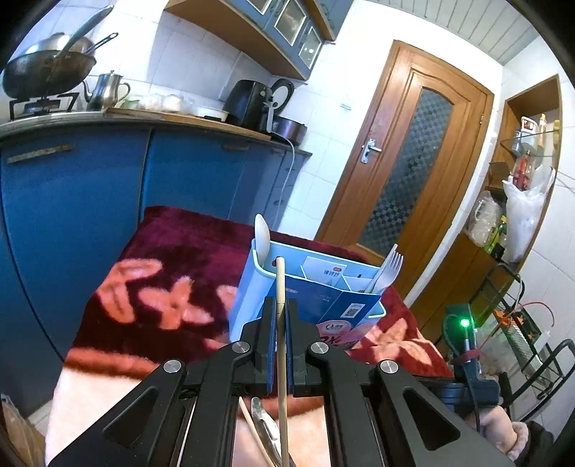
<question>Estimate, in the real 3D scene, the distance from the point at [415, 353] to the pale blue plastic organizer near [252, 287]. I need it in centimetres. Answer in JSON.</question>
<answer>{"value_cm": 32.2}</answer>
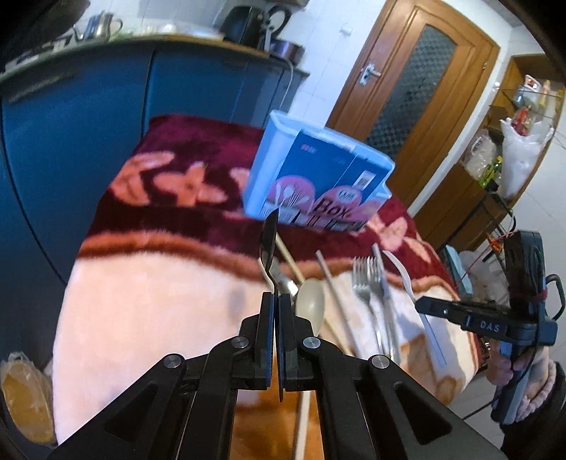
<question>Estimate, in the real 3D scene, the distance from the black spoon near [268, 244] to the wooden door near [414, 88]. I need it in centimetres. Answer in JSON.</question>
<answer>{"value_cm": 157.8}</answer>
